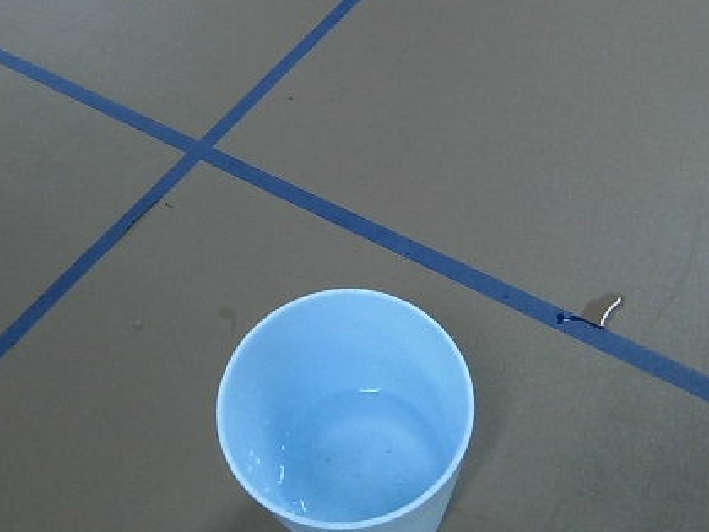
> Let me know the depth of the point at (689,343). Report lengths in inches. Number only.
12.9
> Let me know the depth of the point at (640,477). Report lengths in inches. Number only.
11.8
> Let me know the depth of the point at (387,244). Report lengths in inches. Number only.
14.5
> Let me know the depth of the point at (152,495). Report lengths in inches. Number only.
12.3
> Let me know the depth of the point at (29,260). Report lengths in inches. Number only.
15.2
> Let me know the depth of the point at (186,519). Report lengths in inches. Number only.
12.0
